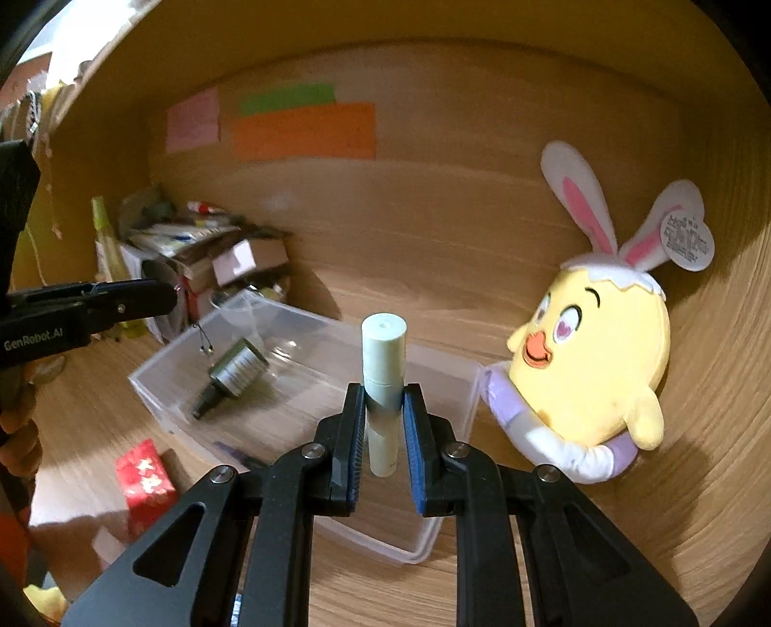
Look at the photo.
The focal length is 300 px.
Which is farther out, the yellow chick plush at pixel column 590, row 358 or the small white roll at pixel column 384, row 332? The yellow chick plush.
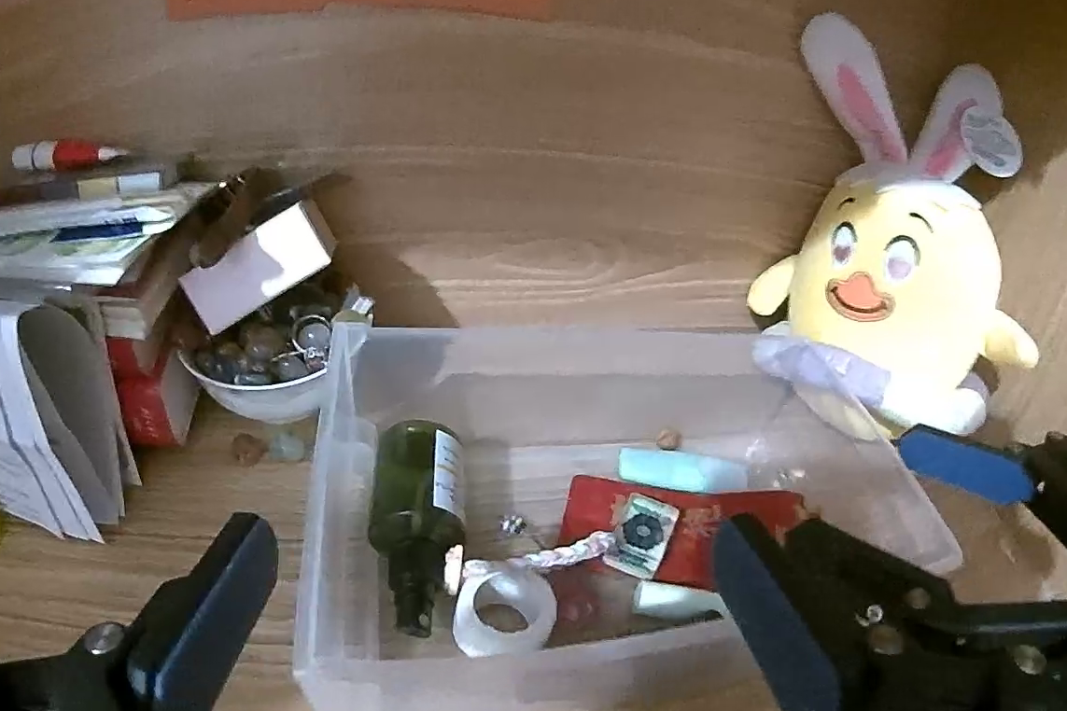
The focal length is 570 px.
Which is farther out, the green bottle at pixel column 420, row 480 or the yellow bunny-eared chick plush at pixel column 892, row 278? The yellow bunny-eared chick plush.
